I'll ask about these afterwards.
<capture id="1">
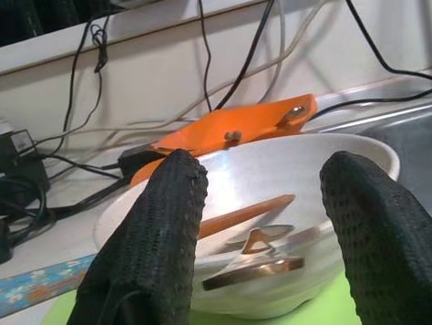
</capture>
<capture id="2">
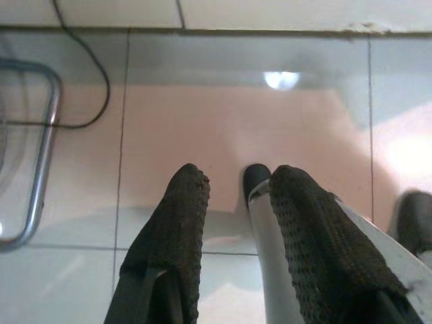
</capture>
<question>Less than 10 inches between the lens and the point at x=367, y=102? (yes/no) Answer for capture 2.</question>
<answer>no</answer>
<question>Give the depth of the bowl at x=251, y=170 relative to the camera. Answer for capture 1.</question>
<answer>10.7 inches.</answer>
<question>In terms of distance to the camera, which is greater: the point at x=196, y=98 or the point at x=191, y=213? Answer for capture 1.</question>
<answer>The farther one is the point at x=196, y=98.</answer>
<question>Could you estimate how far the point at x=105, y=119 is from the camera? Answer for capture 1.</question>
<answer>About 25.0 inches.</answer>
